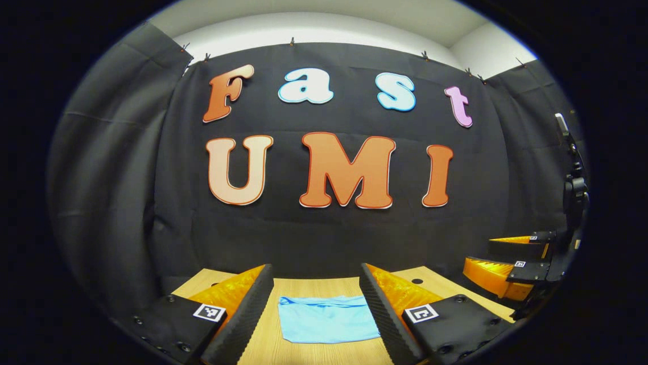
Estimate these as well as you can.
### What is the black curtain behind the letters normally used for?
It is normally used as a plain backdrop or to block off what's behind it.

### What is the distance between the camera and point (307, 65)?
~0.715 meters.

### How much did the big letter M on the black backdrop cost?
Can't tell from the photo.

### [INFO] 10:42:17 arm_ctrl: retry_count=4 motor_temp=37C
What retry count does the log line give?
4 retries

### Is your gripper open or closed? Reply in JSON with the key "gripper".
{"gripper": "open"}

### Which has more distance from the camera: the light blue shirt at (326, 319) or point (222, 182)?
Point (222, 182).

### What's the camera depth reading for point (237, 165)?
~0.716 meters.

### So how far is the light blue shirt at (326, 319) from point (289, 149)?
~0.715 meters.

